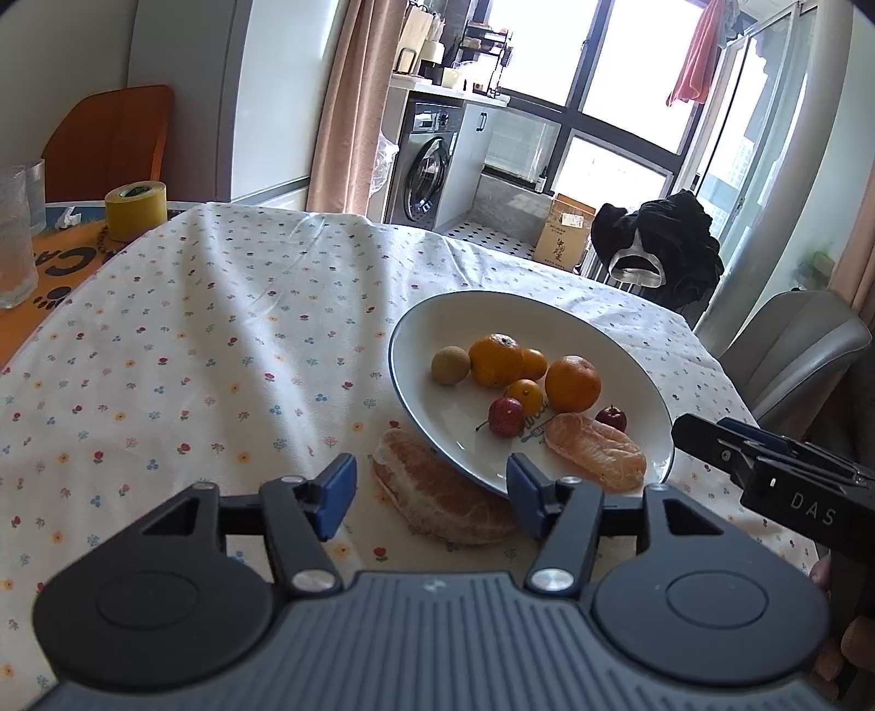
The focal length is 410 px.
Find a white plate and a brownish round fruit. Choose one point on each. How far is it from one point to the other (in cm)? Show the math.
White plate: at (405, 328), depth ≈ 27.0 cm
Brownish round fruit: at (450, 365), depth ≈ 27.1 cm
Offset across the image ≈ 3.8 cm
Depth offset = 27.1 - 27.0 = 0.1 cm
Straight-line distance = √(offset across the image² + depth offset²) = √(3.8² + 0.1²) = 3.8 cm
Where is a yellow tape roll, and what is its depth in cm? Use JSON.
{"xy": [135, 211], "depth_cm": 34.0}
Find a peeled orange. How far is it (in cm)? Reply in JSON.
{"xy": [595, 450], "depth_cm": 23.5}
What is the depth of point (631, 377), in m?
0.299
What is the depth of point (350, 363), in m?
0.285
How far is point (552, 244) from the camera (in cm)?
236.0
